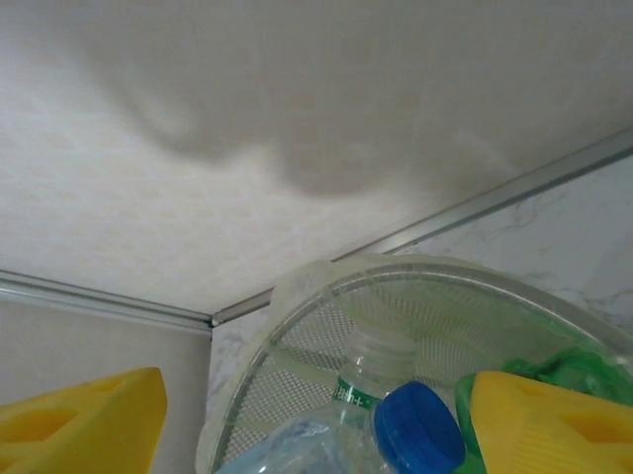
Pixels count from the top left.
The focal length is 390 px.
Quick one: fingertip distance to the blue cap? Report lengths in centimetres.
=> ~6.1 centimeters
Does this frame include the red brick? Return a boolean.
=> false
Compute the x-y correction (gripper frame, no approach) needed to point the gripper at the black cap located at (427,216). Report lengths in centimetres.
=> not found
